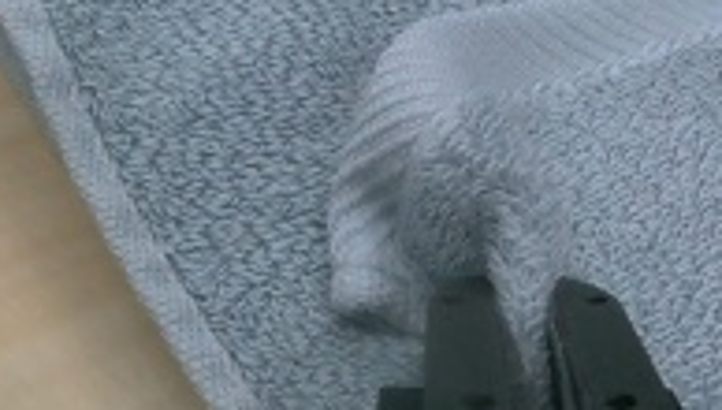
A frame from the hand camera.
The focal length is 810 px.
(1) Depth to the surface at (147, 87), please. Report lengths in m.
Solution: Depth: 0.120 metres.
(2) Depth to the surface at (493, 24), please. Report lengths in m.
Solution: Depth: 0.152 metres.
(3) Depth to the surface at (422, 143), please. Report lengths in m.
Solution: Depth: 0.114 metres.
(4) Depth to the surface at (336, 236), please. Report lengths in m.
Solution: Depth: 0.111 metres.
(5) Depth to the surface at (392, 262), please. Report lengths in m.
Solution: Depth: 0.110 metres.
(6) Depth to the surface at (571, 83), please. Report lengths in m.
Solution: Depth: 0.152 metres.
